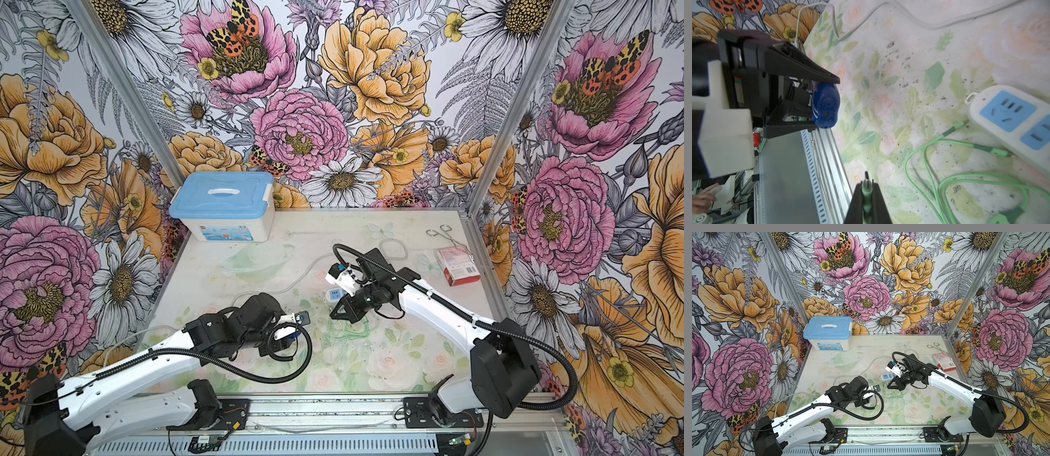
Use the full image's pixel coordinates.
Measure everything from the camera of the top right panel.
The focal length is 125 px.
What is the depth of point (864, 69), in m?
0.31
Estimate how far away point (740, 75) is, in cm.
12.3
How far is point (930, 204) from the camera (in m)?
0.19
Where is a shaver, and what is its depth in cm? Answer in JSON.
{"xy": [825, 105], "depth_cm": 16.0}
